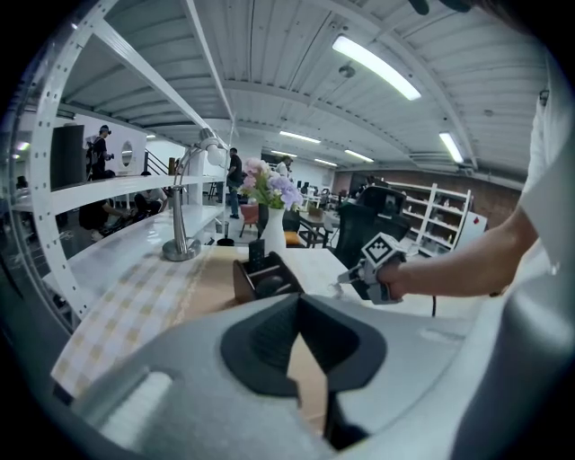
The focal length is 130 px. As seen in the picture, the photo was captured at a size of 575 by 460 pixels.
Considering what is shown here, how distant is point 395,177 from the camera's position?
394.7cm

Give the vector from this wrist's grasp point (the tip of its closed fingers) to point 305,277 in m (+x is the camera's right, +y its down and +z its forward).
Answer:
(0.036, 0.114, 0.337)

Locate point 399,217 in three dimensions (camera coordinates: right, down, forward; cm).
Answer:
(68.8, -6.7, 74.6)

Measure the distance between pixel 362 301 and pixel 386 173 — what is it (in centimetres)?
550.6

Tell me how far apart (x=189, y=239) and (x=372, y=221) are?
992mm

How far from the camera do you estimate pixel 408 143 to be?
8.541ft

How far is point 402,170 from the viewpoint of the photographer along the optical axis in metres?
3.718

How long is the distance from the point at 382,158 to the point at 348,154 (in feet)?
4.228

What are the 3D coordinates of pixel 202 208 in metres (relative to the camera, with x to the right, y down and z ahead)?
(-1.179, -0.253, 1.565)

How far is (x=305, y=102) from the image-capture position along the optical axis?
199.2 cm

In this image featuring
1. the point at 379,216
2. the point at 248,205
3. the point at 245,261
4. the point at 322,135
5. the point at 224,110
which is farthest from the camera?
the point at 322,135

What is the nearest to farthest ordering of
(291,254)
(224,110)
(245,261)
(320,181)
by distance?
1. (245,261)
2. (291,254)
3. (224,110)
4. (320,181)

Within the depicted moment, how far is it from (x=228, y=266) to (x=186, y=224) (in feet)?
3.079

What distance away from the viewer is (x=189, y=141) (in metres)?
1.159

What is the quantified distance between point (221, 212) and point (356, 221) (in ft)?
5.678

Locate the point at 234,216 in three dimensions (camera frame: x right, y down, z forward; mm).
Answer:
(-1507, -289, 3284)

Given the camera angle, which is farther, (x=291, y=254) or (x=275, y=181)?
(x=291, y=254)

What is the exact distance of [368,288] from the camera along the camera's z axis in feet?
0.948

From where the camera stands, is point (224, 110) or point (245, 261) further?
point (224, 110)

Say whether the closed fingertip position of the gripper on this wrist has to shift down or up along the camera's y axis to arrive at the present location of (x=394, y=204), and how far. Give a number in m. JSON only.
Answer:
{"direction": "up", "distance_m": 0.195}

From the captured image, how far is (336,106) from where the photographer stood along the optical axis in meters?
2.155

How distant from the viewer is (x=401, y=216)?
2.498 ft

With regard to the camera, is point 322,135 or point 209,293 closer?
point 209,293

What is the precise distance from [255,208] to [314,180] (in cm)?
318.7

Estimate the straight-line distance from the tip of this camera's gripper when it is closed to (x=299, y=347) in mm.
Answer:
213

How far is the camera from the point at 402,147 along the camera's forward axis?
9.322 feet

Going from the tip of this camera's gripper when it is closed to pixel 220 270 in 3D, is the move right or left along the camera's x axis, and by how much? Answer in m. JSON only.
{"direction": "left", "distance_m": 0.242}
